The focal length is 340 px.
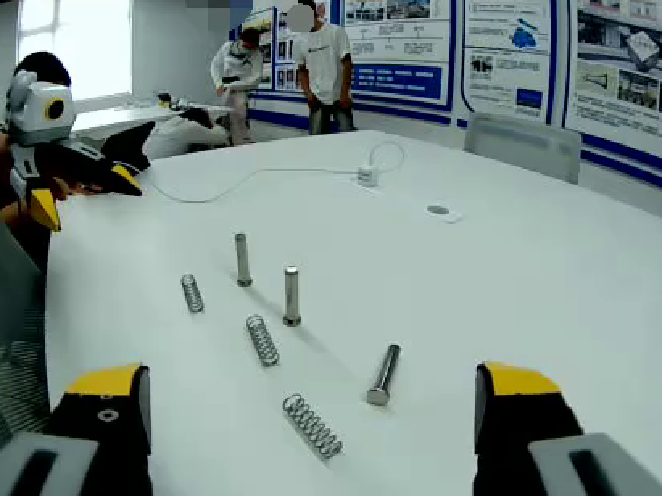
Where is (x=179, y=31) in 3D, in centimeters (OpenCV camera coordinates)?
(-210.8, -297.9, 369.1)

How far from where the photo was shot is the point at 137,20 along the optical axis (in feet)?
10.58

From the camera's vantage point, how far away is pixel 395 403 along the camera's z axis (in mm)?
232

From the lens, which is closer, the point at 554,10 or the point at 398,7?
the point at 554,10

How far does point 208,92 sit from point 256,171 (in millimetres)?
4479

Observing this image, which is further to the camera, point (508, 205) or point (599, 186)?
point (599, 186)

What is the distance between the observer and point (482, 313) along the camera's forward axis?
12.87 inches

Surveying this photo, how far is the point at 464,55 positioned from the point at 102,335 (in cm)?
243.6

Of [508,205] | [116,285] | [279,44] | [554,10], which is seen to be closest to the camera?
[116,285]

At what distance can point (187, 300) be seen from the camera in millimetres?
318

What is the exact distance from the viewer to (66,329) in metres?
0.26

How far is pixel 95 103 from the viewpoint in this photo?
11.084 feet

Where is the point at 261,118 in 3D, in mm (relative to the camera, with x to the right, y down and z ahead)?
(-910, -1699, 4184)

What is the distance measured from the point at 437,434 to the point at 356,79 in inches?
118.85

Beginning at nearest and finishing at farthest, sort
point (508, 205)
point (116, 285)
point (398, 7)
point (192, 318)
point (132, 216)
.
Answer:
point (192, 318), point (116, 285), point (132, 216), point (508, 205), point (398, 7)

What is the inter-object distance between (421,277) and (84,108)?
476.7 centimetres

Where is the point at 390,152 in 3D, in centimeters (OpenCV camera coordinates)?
(18.2, -28.5, 98.5)

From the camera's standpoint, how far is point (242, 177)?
70.3 centimetres

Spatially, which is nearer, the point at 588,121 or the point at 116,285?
the point at 116,285

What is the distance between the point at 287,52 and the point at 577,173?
3.41 metres

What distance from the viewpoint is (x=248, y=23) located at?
12.295ft

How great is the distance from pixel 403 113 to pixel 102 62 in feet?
12.66

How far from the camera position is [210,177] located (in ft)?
2.28
